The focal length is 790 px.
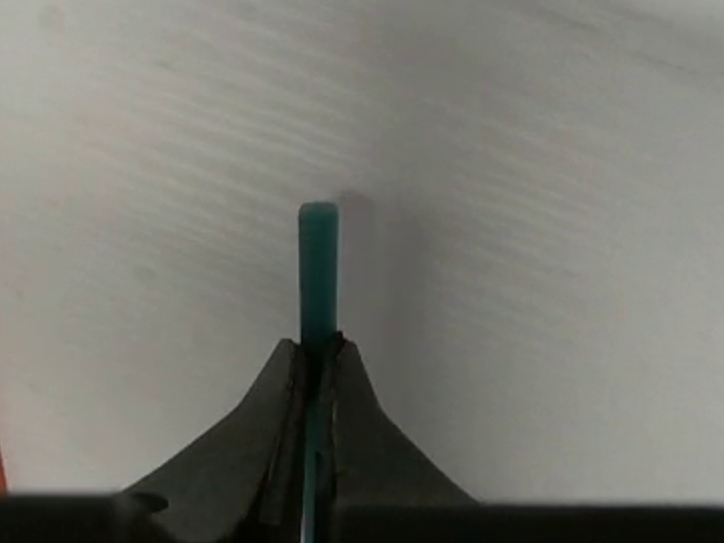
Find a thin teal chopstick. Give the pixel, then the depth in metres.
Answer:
[317,249], 0.155 metres

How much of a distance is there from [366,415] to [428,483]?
0.023m

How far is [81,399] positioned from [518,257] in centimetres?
10.6

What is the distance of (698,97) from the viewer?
0.468ft

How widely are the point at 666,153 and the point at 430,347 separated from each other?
0.202 ft

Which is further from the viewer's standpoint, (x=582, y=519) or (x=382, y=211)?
(x=382, y=211)

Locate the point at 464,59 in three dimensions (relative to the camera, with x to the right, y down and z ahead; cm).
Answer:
(1.9, -3.9, 14.4)

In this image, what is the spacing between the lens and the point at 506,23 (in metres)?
0.141

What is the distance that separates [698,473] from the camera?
0.175 meters

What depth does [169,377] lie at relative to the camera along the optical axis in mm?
179

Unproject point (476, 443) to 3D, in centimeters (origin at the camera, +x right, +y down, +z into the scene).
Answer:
(2.6, 3.9, 17.8)

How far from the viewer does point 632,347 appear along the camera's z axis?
0.164m

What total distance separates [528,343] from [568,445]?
28 millimetres

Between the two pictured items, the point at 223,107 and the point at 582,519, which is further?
the point at 223,107

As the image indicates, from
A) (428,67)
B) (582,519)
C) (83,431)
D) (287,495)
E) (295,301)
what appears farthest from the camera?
(83,431)

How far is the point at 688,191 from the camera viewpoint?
15.0 cm

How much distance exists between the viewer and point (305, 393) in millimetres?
122

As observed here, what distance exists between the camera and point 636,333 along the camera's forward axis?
16.3 cm
